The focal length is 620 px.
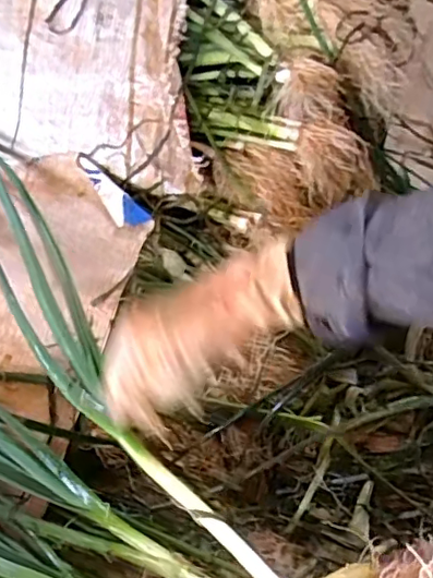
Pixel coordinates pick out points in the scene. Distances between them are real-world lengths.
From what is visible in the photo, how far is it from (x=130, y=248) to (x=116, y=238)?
0.020m

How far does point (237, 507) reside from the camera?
2.003 ft

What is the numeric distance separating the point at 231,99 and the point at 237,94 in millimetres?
13

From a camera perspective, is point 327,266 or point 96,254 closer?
point 327,266

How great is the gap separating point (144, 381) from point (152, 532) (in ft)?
0.612

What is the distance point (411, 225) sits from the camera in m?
0.385

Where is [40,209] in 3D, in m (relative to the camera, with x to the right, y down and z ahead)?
(-0.200, -0.086, 0.712)

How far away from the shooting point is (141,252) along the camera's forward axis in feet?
2.178

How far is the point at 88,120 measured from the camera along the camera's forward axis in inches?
28.42

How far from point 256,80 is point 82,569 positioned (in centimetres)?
54.0

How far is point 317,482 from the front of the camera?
0.678 meters

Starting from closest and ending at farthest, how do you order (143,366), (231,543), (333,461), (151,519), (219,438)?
1. (231,543)
2. (143,366)
3. (151,519)
4. (219,438)
5. (333,461)

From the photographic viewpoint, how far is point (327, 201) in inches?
28.22

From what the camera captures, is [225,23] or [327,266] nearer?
[327,266]

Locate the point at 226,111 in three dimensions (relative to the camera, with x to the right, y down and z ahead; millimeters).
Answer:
(7, -187, 727)

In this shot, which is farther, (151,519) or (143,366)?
(151,519)

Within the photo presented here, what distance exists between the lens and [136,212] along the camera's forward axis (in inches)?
26.74

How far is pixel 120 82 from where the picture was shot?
0.714m

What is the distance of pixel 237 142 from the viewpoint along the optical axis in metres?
0.734

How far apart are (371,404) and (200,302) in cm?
37.5

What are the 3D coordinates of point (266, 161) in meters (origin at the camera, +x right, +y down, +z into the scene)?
(0.052, -0.134, 0.730)

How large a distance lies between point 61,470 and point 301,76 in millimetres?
454

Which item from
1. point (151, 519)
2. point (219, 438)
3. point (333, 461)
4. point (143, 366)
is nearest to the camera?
point (143, 366)
